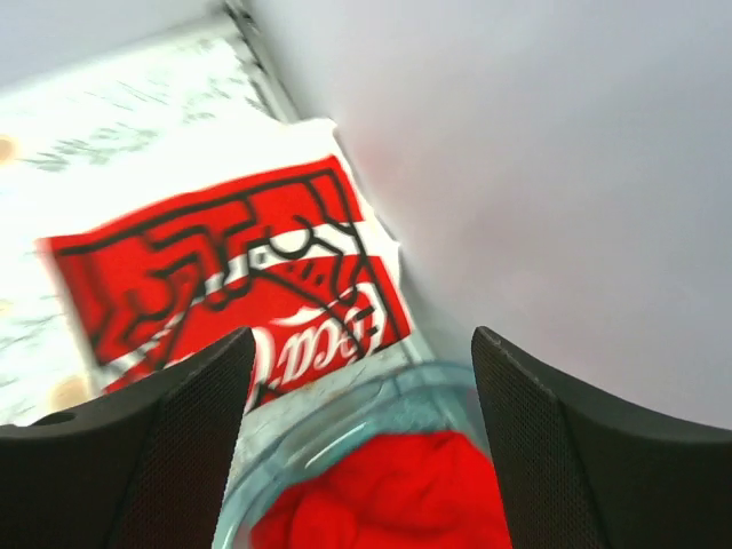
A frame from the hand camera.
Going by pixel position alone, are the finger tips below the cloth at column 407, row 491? No.
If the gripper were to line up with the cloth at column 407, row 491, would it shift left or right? Right.
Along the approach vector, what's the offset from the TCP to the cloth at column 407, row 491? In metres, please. Approx. 0.020m.
